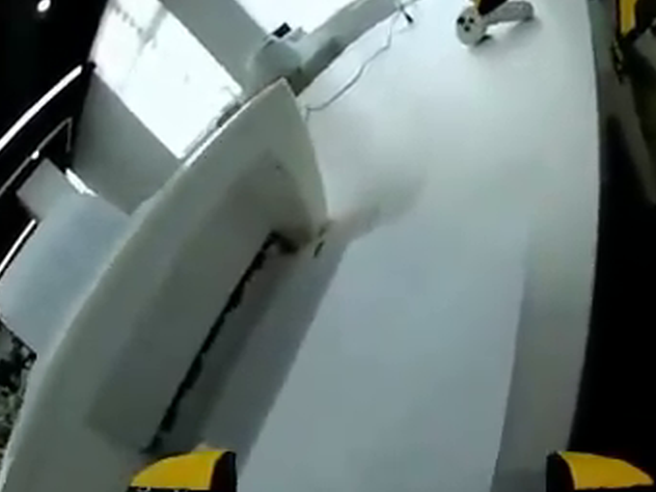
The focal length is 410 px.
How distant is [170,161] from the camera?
14.494 ft

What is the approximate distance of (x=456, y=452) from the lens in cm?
11.6

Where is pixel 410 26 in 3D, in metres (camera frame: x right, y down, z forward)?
(0.226, -0.666, 1.080)

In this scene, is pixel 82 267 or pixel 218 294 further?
pixel 82 267

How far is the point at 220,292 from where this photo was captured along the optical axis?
353 millimetres

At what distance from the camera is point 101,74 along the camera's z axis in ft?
12.44

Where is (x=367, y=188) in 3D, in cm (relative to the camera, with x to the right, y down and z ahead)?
(4.1, -6.0, 41.9)

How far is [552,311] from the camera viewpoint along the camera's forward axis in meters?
0.17

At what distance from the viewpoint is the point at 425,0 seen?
54.47 inches

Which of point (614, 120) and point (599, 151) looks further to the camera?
point (614, 120)

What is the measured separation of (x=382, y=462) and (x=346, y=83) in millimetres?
1005

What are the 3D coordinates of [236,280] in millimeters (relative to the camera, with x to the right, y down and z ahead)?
(-85, 31, 368)

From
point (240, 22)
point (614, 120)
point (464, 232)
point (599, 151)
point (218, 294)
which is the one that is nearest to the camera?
point (464, 232)

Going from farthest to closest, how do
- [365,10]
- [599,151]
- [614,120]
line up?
1. [365,10]
2. [614,120]
3. [599,151]

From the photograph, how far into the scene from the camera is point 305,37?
2.36 metres

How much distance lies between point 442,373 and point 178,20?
11.961 feet

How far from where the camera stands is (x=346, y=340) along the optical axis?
0.20m

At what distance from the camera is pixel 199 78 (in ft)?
10.95

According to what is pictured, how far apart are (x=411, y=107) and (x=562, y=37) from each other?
218 millimetres

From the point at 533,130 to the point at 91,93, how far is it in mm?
5182

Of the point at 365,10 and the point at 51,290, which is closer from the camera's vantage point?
the point at 51,290

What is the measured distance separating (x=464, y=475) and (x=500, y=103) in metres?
0.34
